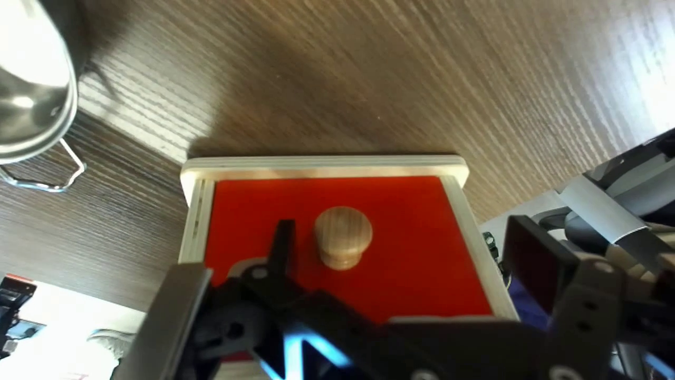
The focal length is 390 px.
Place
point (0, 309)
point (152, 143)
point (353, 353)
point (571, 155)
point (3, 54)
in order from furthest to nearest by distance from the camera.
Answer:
point (0, 309) → point (571, 155) → point (152, 143) → point (3, 54) → point (353, 353)

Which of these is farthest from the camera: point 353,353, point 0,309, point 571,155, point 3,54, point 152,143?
point 0,309

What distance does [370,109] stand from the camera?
0.618 feet

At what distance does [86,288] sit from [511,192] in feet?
1.02

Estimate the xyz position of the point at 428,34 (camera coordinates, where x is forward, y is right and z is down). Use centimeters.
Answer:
(16.2, 3.7, -6.6)

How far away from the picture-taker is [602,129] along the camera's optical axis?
20.6 cm

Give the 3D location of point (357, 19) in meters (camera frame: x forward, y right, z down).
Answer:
(0.156, 0.007, -0.069)

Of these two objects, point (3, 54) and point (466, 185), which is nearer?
point (3, 54)

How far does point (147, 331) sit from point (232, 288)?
0.03m

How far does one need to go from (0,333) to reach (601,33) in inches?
77.63

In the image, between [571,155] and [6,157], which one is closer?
[6,157]

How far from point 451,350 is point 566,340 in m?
0.02

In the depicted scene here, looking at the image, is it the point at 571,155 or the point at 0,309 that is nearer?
the point at 571,155

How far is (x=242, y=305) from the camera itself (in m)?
0.11

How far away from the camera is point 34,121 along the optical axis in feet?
0.52

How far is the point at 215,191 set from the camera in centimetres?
19.1

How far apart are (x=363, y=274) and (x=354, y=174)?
0.191ft

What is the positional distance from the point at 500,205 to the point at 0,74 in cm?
26.4

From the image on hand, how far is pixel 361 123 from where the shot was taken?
0.19 m

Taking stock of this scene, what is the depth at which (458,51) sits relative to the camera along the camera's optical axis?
169 millimetres

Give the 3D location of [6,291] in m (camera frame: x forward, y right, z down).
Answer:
(1.414, -1.216, 0.362)

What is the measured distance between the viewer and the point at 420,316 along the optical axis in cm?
15.5

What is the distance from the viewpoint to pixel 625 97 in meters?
0.19
